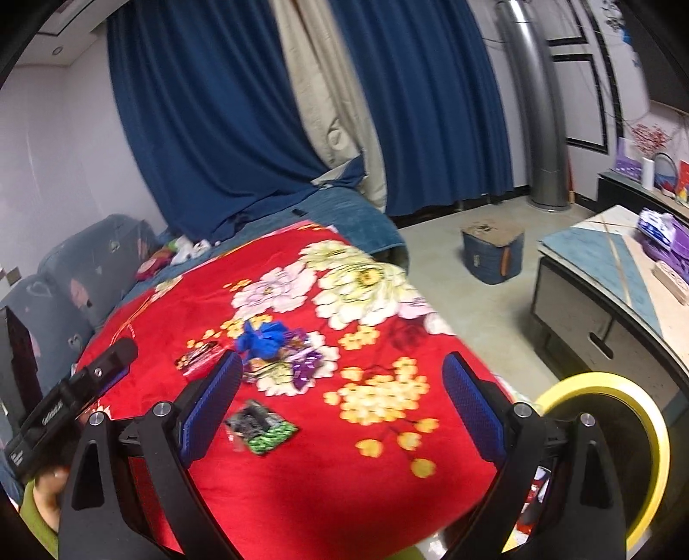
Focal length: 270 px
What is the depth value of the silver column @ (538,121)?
1294 mm
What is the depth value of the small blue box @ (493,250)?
1058 mm
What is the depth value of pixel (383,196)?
1817 mm
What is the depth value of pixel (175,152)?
1279 mm
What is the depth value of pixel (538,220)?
1531 mm
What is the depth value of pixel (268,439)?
209 mm
